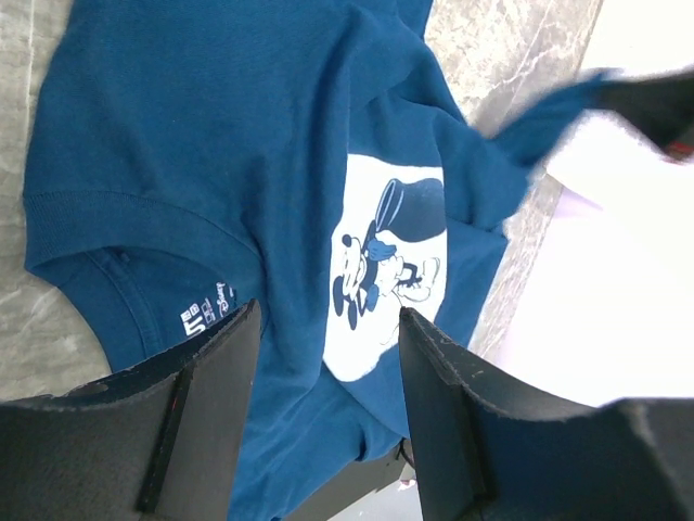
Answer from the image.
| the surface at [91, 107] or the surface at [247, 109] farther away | surface at [247, 109] |
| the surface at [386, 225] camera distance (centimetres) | 35 |
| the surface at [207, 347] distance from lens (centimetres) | 10 |
